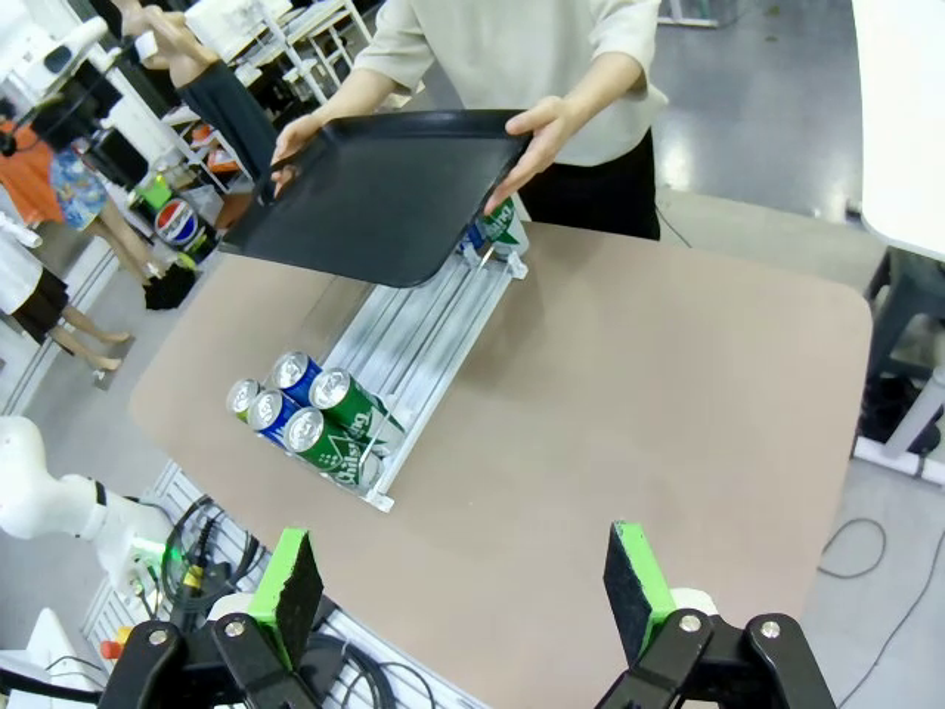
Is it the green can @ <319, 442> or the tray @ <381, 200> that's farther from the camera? the tray
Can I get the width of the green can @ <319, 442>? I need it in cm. around 4.7 cm
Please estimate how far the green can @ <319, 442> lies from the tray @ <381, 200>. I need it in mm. around 296 mm
